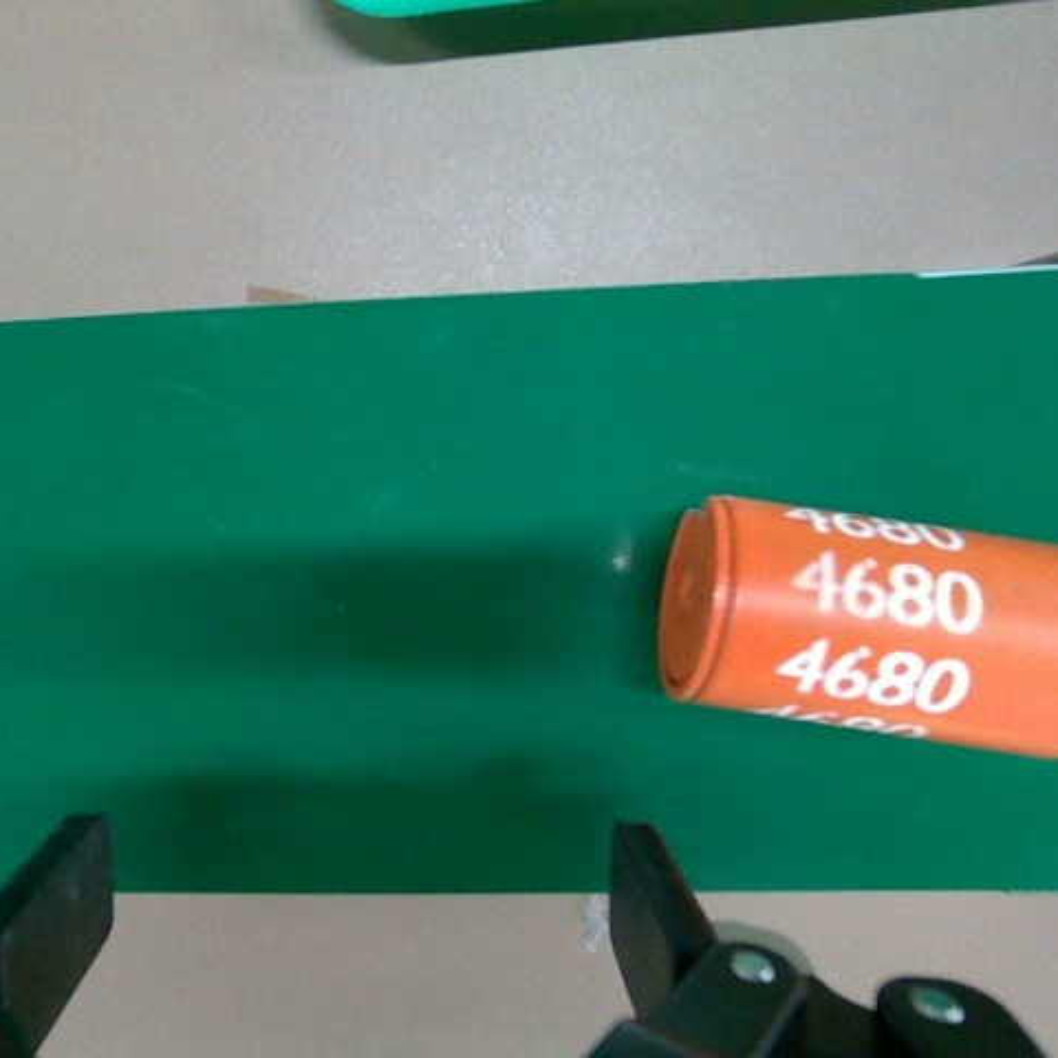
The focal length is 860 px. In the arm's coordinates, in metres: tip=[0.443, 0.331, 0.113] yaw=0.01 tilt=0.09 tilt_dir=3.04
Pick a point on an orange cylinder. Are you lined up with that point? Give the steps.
Orange cylinder: at (887, 627)
Spot straight below the gripper: (396, 749)
Gap right in the image ≈ 0.101 m
Gap up in the image ≈ 0.039 m
Image right, in the arm's axes = (cos(yaw), sin(yaw)) = (cos(0.01), sin(0.01)) = (1.000, 0.010)
Image up, in the arm's axes = (-sin(yaw), cos(yaw)) = (-0.010, 1.000)
Move = gap right × image right + gap up × image up = 0.101 × (1.000, 0.010) + 0.039 × (-0.010, 1.000) = (0.101, 0.040) m
Goal = tip + move = (0.443, 0.331) + (0.101, 0.040) = (0.544, 0.371) m
Distance to move = √(0.101² + 0.040²) = 0.109 m
Lined up (within 0.02 m)? 0.109 ≥ 0.02, so no
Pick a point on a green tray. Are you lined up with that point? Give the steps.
Green tray: at (283, 589)
Spot straight below the gripper: (396, 749)
Gap right in the image ≈ -0.027 m
Gap up in the image ≈ 0.040 m
Image right, in the arm's axes = (cos(yaw), sin(yaw)) = (cos(0.01), sin(0.01)) = (1.000, 0.010)
Image up, in the arm's axes = (-sin(yaw), cos(yaw)) = (-0.010, 1.000)
Move = gap right × image right + gap up × image up = -0.027 × (1.000, 0.010) + 0.040 × (-0.010, 1.000) = (-0.027, 0.040) m
Goal = tip + move = (0.443, 0.331) + (-0.027, 0.040) = (0.416, 0.371) m
Distance to move = √((-0.027)² + 0.040²) = 0.048 m
Lined up (within 0.02 m)? 0.048 ≥ 0.02, so no
